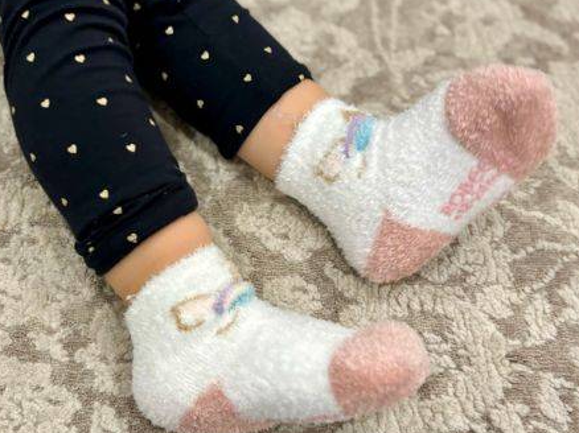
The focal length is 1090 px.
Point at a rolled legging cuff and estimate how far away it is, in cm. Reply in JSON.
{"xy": [136, 227], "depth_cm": 48.8}
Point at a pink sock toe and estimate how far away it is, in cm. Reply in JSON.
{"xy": [504, 116], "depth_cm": 48.0}
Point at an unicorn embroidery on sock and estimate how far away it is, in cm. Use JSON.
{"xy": [213, 308], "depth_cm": 48.5}
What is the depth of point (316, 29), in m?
0.629
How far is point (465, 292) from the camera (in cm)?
53.2
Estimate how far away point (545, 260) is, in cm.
54.2
